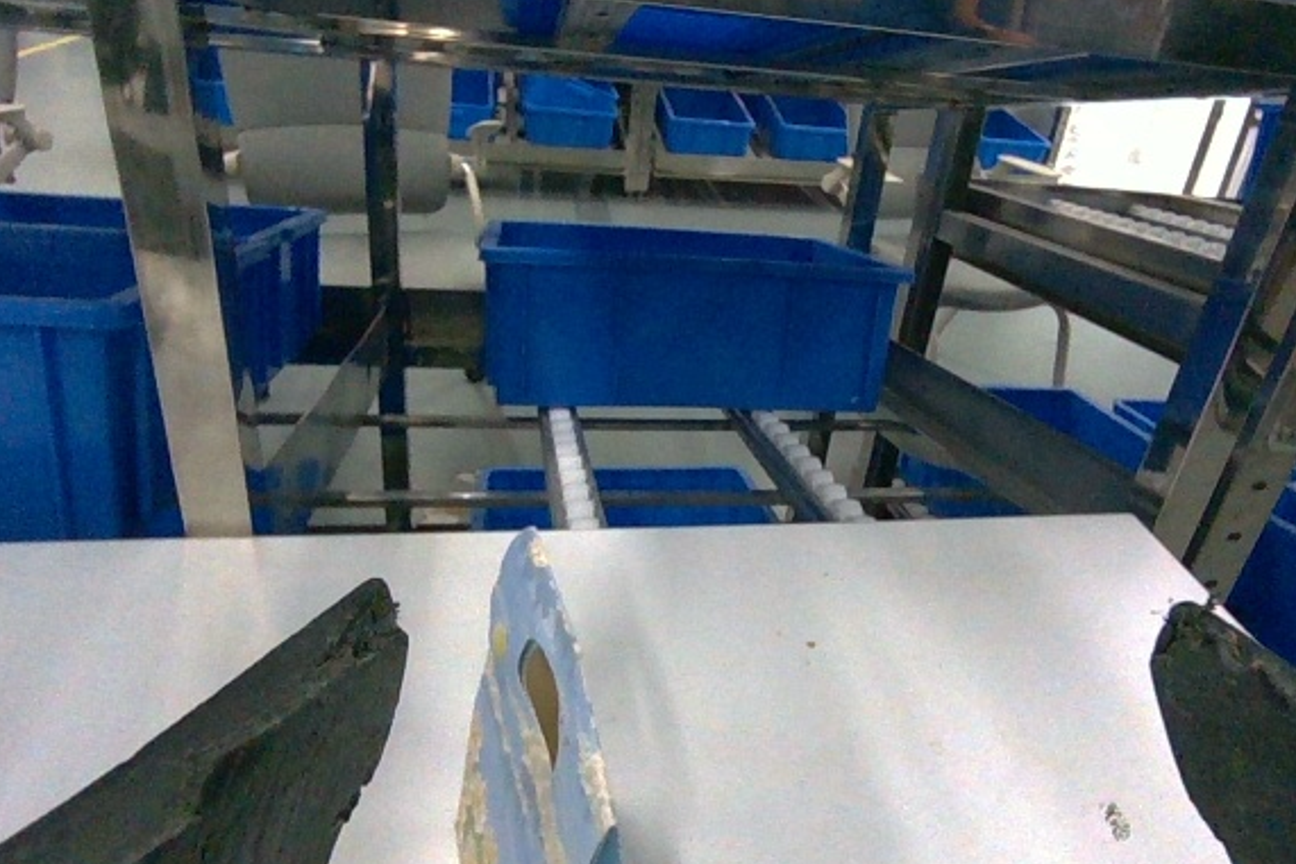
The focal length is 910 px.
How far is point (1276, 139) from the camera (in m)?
0.569
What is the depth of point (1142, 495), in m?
0.704
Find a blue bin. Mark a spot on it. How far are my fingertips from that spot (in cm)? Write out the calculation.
Where the fingertips would meet: at (784, 612), depth ≈ 10.1 cm
Blue bin: at (568, 329), depth ≈ 96.7 cm
Ahead = object depth - fingertip depth = 96.7 - 10.1 = 86.6 cm
Right of the fingertips ≈ -15.3 cm
Down from the fingertips ≈ -10.5 cm
Straight-line distance = √(ahead² + right² + down²) = √(86.6² + (-15.3)² + (-10.5)²) = 88.6 cm
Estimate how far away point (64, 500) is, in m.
0.569
